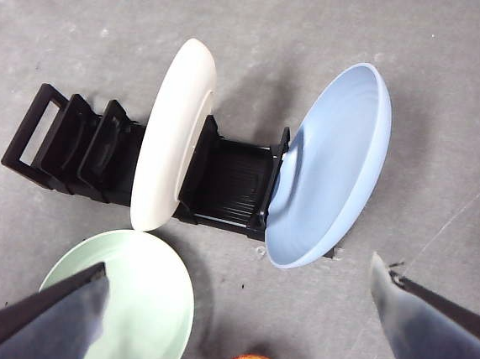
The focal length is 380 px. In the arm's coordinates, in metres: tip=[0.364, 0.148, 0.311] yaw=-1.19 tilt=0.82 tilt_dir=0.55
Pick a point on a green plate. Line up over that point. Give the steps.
Green plate: pixel (149, 311)
Going straight down, the gripper lands at: (290, 341)
Error right in the picture ≈ -0.158 m
Error up in the picture ≈ 0.033 m
Picture right, in the arm's axes = (cos(yaw), sin(yaw)) = (cos(-1.19), sin(-1.19)) = (0.372, -0.928)
Picture up, in the arm's axes = (-sin(yaw), cos(yaw)) = (0.928, 0.372)
Move = error right · picture right + error up · picture up = -0.158 · (0.372, -0.928) + 0.033 · (0.928, 0.372) = (-0.028, 0.159) m
Target = tip + move = (0.364, 0.148) + (-0.028, 0.159) = (0.336, 0.307) m
Length of the move = √((-0.028)² + 0.159²) = 0.161 m
Lined up already (within 0.02 m)? 0.161 ≥ 0.02, so no
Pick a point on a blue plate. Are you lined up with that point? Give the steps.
Blue plate: pixel (334, 168)
Going straight down, the gripper lands at: (290, 341)
Error right in the picture ≈ 0.053 m
Error up in the picture ≈ 0.147 m
Picture right, in the arm's axes = (cos(yaw), sin(yaw)) = (cos(-1.19), sin(-1.19)) = (0.372, -0.928)
Picture up, in the arm's axes = (-sin(yaw), cos(yaw)) = (0.928, 0.372)
Move = error right · picture right + error up · picture up = 0.053 · (0.372, -0.928) + 0.147 · (0.928, 0.372) = (0.156, 0.005) m
Target = tip + move = (0.364, 0.148) + (0.156, 0.005) = (0.520, 0.153) m
Length of the move = √(0.156² + 0.005²) = 0.156 m
Lined up (within 0.02 m)? 0.156 ≥ 0.02, so no
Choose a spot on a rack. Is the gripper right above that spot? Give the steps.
Rack: pixel (70, 138)
Going straight down, the gripper lands at: (290, 341)
Error right in the picture ≈ -0.253 m
Error up in the picture ≈ 0.227 m
Picture right, in the arm's axes = (cos(yaw), sin(yaw)) = (cos(-1.19), sin(-1.19)) = (0.372, -0.928)
Picture up, in the arm's axes = (-sin(yaw), cos(yaw)) = (0.928, 0.372)
Move = error right · picture right + error up · picture up = -0.253 · (0.372, -0.928) + 0.227 · (0.928, 0.372) = (0.117, 0.319) m
Target = tip + move = (0.364, 0.148) + (0.117, 0.319) = (0.481, 0.467) m
Length of the move = √(0.117² + 0.319²) = 0.340 m
Lined up (within 0.02 m)? 0.340 ≥ 0.02, so no
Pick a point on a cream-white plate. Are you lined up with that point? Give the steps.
Cream-white plate: pixel (174, 135)
Going straight down, the gripper lands at: (290, 341)
Error right in the picture ≈ -0.075 m
Error up in the picture ≈ 0.139 m
Picture right, in the arm's axes = (cos(yaw), sin(yaw)) = (cos(-1.19), sin(-1.19)) = (0.372, -0.928)
Picture up, in the arm's axes = (-sin(yaw), cos(yaw)) = (0.928, 0.372)
Move = error right · picture right + error up · picture up = -0.075 · (0.372, -0.928) + 0.139 · (0.928, 0.372) = (0.101, 0.121) m
Target = tip + move = (0.364, 0.148) + (0.101, 0.121) = (0.465, 0.269) m
Length of the move = √(0.101² + 0.121²) = 0.158 m
Lined up (within 0.02 m)? 0.158 ≥ 0.02, so no
